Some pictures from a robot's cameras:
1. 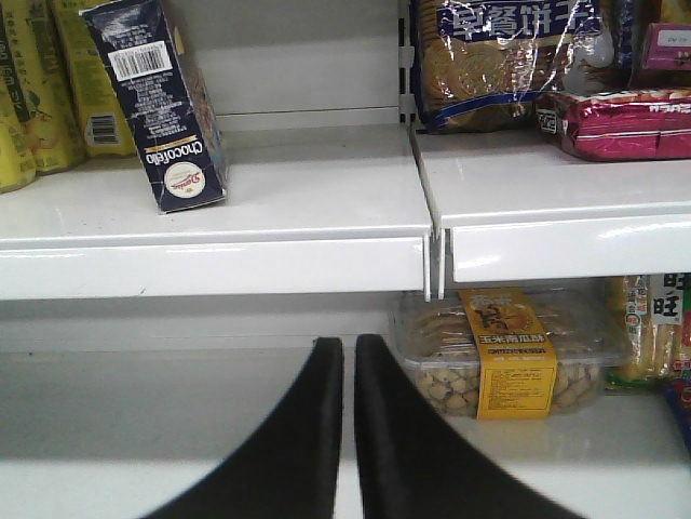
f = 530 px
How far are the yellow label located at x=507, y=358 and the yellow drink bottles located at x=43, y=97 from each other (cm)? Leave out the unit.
48.0

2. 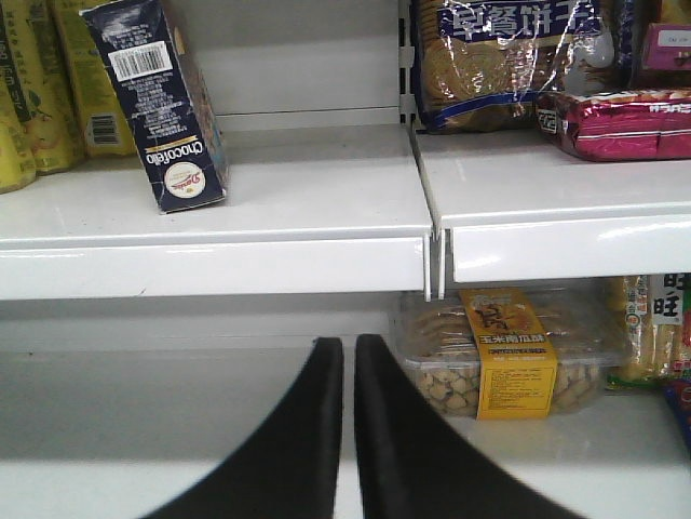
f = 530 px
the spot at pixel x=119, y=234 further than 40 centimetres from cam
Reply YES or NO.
NO

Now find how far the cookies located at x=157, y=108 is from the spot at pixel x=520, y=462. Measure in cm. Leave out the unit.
45.2

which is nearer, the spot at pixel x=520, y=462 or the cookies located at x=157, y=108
cookies located at x=157, y=108

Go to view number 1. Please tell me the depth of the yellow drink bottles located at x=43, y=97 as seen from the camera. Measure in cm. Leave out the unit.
44.5

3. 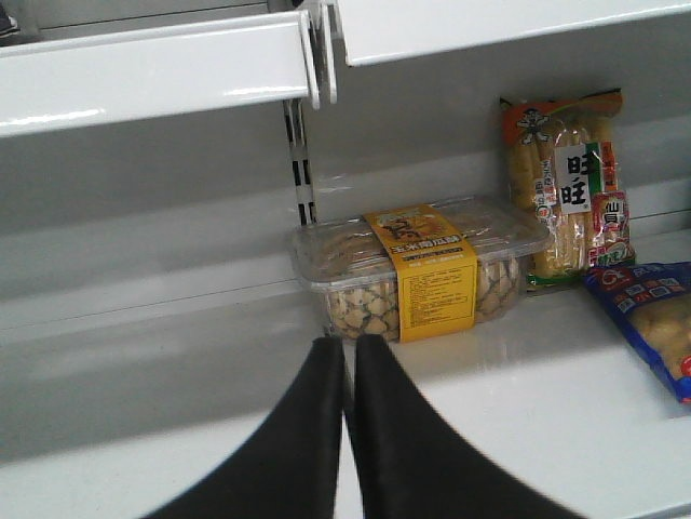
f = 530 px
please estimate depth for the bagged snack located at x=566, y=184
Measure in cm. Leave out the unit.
55.9

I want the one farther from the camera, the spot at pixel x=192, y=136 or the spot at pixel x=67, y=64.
spot at pixel x=192, y=136

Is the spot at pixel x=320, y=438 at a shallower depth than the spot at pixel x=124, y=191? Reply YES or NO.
YES

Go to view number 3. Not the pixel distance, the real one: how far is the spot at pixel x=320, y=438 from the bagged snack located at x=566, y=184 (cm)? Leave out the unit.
54.5

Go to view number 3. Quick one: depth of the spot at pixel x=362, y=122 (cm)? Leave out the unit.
57.1

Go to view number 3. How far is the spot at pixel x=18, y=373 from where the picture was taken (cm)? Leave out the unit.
55.1

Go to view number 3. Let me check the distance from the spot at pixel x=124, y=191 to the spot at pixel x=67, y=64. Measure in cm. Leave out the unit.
39.1

